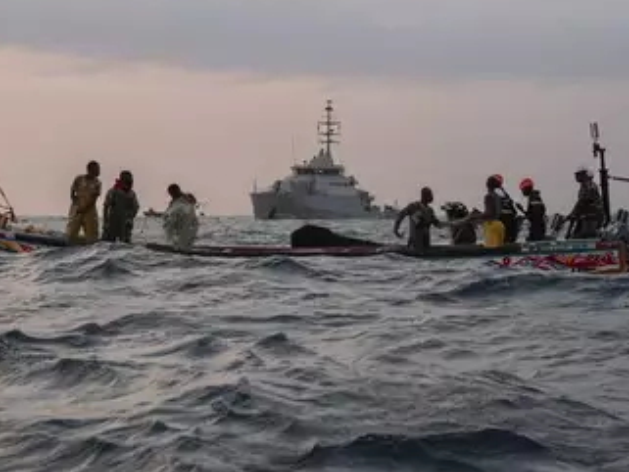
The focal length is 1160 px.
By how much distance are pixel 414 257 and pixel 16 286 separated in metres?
7.81

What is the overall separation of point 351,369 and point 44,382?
2.63 m

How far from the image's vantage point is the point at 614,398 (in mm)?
8962

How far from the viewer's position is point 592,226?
21708 mm

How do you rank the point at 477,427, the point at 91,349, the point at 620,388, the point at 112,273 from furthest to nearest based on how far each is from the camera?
1. the point at 112,273
2. the point at 91,349
3. the point at 620,388
4. the point at 477,427

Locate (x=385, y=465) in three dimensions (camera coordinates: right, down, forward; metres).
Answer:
(0.40, 1.30, 6.64)

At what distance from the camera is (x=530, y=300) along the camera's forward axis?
17.1m

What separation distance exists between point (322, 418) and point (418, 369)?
8.18 ft

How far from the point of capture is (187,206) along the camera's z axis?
79.1ft

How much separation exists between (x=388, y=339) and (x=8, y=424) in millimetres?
5410

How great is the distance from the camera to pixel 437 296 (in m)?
17.4

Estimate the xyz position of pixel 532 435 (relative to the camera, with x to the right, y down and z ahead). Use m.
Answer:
(1.38, 1.27, 7.41)

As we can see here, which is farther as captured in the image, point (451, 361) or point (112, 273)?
point (112, 273)

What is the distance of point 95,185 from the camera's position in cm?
2485

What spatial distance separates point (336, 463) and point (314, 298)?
1080cm

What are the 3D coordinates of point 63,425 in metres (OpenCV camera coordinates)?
(-1.67, 1.26, 7.79)

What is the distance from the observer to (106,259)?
21.2 metres

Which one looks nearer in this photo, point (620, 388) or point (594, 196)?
point (620, 388)

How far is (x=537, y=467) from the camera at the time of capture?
6625 mm

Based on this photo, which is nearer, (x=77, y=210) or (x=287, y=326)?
(x=287, y=326)

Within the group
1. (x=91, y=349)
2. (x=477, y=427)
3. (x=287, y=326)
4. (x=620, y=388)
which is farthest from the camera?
(x=287, y=326)

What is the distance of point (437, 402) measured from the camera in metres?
8.51

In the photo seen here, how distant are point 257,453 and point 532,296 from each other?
1137 centimetres
